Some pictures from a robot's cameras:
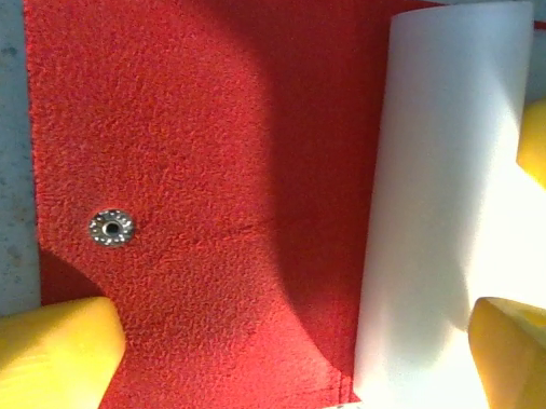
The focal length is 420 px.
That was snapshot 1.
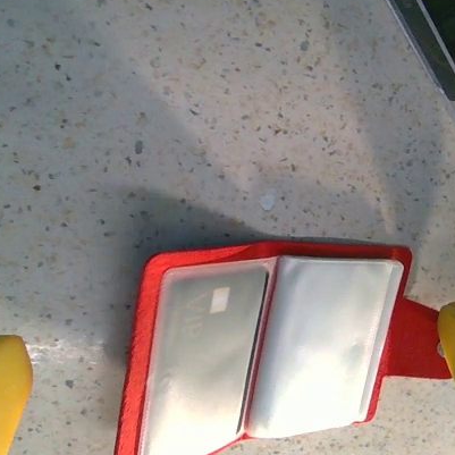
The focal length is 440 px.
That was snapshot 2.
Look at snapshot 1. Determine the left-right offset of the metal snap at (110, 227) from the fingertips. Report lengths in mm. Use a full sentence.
The left-right offset of the metal snap at (110, 227) with respect to the end effector is 37 millimeters to the left.

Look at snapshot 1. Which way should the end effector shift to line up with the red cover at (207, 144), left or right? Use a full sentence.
The red cover at (207, 144) is positioned to the gripper's left.

